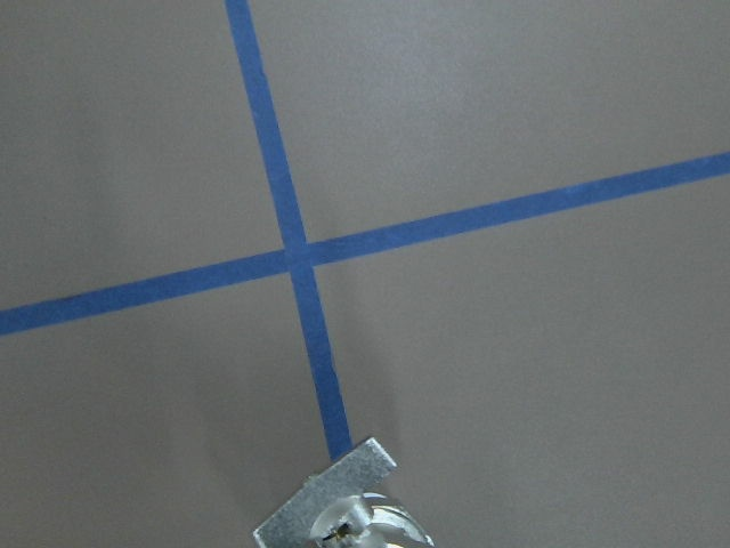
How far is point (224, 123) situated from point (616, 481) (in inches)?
9.06

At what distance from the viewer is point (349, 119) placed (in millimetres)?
237

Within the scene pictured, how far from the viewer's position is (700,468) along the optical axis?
231 millimetres

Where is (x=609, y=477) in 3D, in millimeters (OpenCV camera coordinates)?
(105, 87, 227)

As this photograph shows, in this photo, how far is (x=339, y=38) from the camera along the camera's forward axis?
0.790 ft

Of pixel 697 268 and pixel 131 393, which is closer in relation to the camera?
pixel 131 393

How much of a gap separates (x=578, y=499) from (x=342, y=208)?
16.1 cm

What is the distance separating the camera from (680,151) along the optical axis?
0.809 feet

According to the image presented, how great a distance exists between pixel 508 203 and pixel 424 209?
3.8cm

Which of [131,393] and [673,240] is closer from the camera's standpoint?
[131,393]

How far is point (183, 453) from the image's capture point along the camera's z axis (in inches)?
8.49

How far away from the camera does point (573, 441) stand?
228mm

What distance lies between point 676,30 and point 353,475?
0.253 m

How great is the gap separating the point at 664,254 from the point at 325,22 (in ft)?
0.613

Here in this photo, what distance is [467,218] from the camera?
0.236 meters

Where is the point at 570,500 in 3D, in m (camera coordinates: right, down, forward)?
(0.088, 0.096, 0.225)

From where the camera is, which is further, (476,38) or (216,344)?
(476,38)

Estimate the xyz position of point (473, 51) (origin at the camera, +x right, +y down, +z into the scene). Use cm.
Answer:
(5.0, -10.4, 24.5)

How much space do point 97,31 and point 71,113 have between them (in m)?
0.039

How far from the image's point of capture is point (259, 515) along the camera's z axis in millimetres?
215

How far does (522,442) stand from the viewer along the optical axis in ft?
0.743
